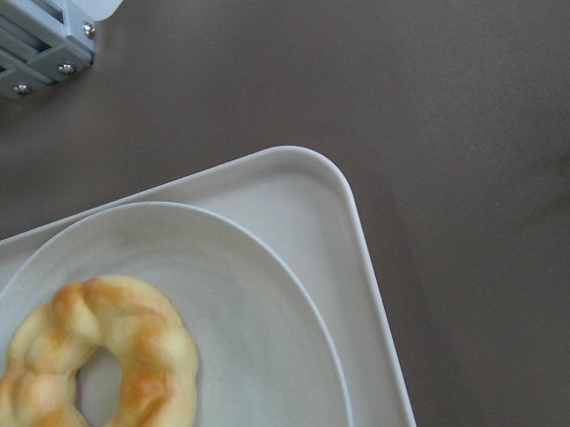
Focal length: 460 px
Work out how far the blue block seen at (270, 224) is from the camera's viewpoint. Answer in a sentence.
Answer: There isn't a blue block in this view.
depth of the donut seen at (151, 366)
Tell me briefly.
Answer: Somewhere near 19.5 centimeters.
